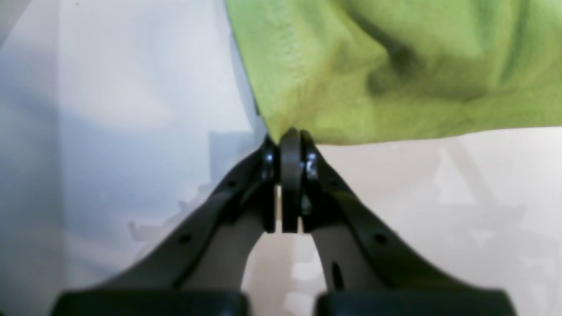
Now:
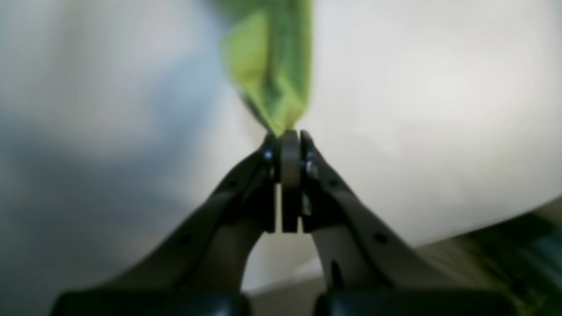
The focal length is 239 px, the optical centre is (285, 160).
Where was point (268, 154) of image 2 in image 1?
on the gripper
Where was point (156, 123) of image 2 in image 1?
hidden
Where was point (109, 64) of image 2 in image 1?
hidden
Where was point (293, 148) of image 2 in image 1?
on the gripper
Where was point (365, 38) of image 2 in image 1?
out of view
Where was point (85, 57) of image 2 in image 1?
hidden
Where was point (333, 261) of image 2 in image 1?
on the gripper
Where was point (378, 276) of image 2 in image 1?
on the gripper
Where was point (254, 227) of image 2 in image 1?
on the gripper
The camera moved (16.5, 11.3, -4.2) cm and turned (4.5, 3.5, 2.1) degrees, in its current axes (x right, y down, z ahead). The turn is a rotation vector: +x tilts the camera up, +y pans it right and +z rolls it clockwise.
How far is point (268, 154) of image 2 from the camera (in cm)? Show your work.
Match in image 1: it moves with the camera, so can't triangulate
Estimated depth ≈ 10.0 cm
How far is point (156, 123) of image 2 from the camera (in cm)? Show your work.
Match in image 1: hidden, so can't triangulate
Estimated depth ≈ 20.7 cm
